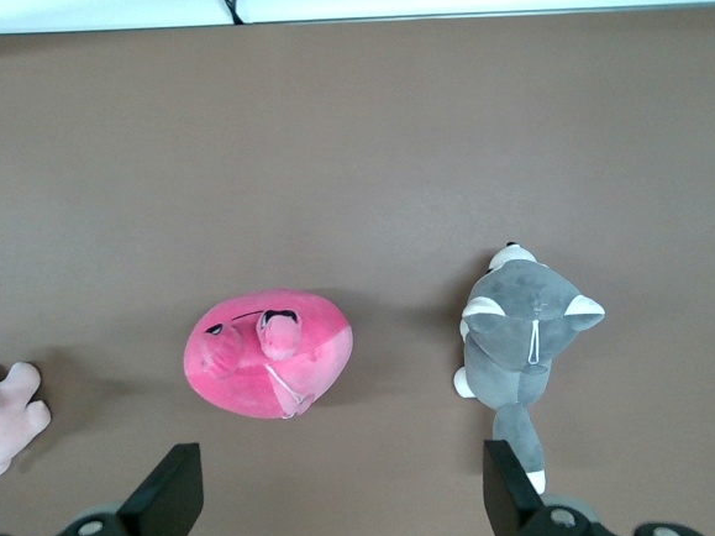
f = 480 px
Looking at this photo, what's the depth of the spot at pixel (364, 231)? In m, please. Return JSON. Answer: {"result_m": 0.624}
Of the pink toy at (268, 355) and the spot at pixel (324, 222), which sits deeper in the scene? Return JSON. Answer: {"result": "spot at pixel (324, 222)"}
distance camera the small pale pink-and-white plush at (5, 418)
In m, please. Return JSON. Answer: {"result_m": 0.587}
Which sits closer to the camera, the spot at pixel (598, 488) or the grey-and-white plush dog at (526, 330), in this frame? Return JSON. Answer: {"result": "grey-and-white plush dog at (526, 330)"}
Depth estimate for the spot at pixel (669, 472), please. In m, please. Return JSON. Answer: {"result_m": 0.605}
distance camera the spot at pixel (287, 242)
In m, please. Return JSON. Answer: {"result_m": 0.630}
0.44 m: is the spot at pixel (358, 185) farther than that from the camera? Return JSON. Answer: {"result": true}
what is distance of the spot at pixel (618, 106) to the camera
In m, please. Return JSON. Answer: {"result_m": 0.604}
